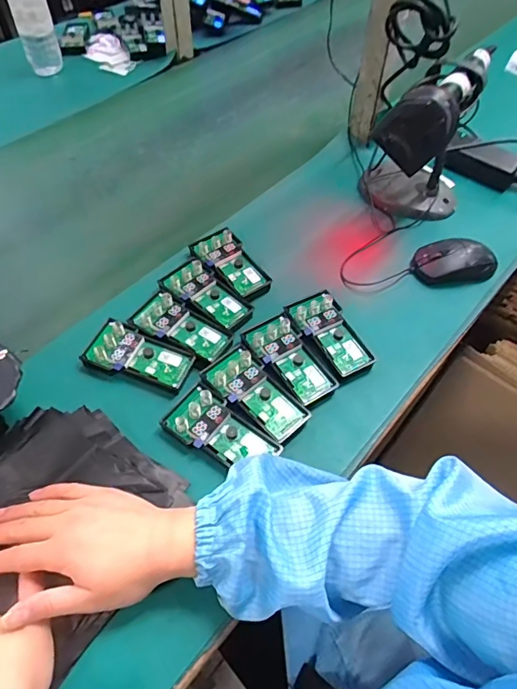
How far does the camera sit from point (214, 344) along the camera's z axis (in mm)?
552

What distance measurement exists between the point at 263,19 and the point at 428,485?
3.954 feet

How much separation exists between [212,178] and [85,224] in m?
0.21

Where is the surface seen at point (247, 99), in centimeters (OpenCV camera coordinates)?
(-2.1, -49.5, 96.6)

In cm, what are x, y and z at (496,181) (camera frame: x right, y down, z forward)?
(39.1, -26.8, 78.7)

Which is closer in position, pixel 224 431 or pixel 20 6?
pixel 224 431

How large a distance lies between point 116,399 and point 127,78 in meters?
0.76

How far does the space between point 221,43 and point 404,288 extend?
0.79 meters

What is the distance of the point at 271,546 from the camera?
1.208 ft

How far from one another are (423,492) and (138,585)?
0.775 ft

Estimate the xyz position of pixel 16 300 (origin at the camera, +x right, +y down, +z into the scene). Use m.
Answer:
(-0.339, -0.061, 0.672)

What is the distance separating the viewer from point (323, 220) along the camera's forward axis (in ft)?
2.31

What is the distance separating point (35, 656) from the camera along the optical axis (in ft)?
1.18

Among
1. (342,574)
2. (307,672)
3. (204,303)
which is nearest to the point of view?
(342,574)

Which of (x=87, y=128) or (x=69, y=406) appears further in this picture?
(x=87, y=128)

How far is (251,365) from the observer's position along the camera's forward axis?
533 millimetres

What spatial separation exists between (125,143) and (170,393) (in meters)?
0.52

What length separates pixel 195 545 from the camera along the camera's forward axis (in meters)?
0.38

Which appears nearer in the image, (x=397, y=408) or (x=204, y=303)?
(x=397, y=408)

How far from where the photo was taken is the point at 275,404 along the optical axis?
0.51m

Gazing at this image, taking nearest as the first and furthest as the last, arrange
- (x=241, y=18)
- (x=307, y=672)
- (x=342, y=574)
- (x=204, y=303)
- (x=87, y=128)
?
(x=342, y=574), (x=307, y=672), (x=204, y=303), (x=87, y=128), (x=241, y=18)

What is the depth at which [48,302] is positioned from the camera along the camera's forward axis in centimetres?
68.3

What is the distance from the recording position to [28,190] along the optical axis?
74.6cm
